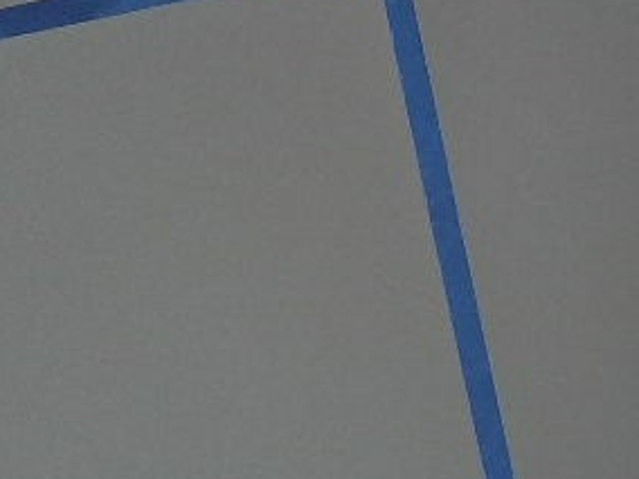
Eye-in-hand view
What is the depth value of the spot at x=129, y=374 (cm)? 37.7
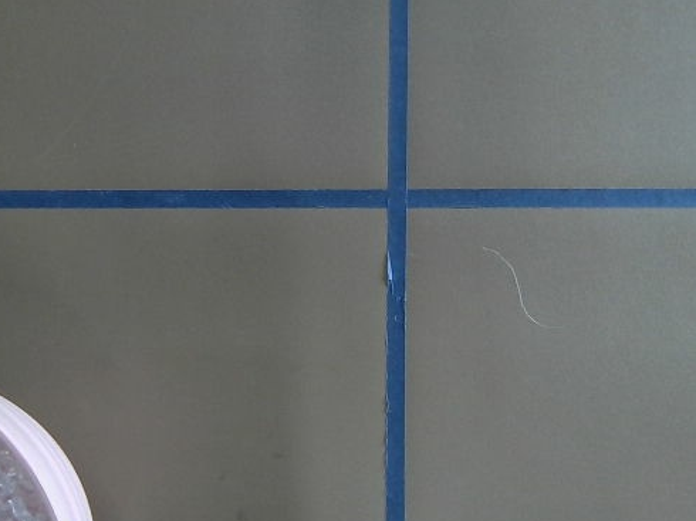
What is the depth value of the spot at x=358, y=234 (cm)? 35.9
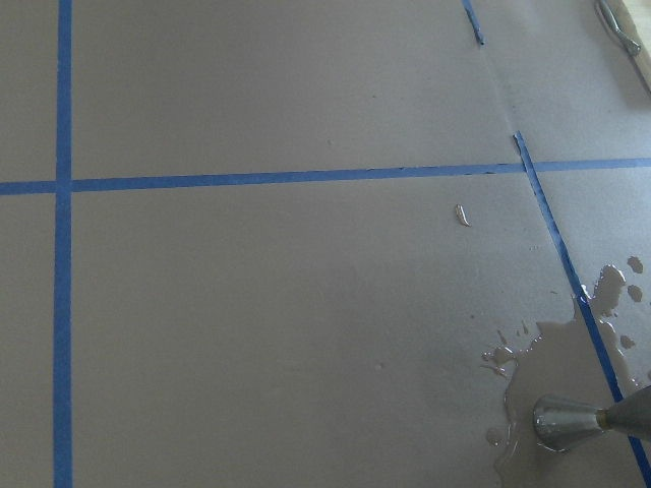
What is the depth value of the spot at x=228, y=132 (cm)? 38.6
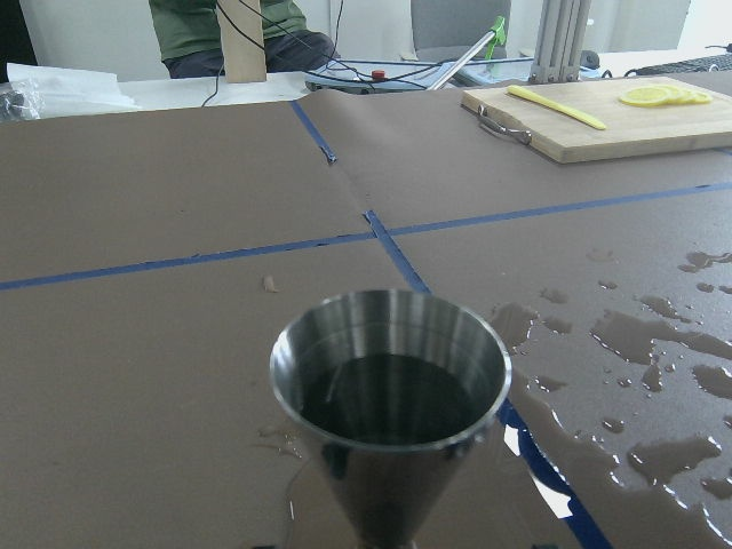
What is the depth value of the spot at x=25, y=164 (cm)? 52.1
